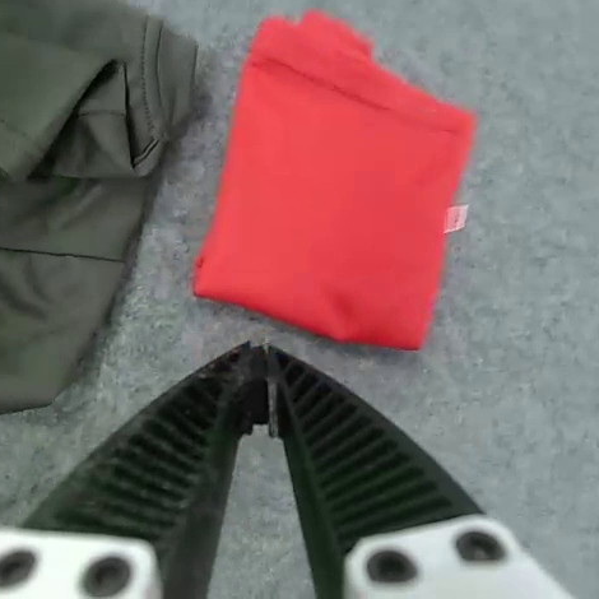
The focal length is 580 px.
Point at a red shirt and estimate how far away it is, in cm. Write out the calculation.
Pixel: (339, 231)
Edges: (303, 327), (371, 50)
Size in the image = √((371 − 303)² + (327 − 50)²) = 285 px
Physical size ≈ 17.6 cm
Depth = focal length × physical size / size in the image = 580 × 17.6 / 285 = 35.8 cm
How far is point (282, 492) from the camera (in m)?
0.327
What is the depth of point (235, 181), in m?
0.309
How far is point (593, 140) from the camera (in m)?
0.494
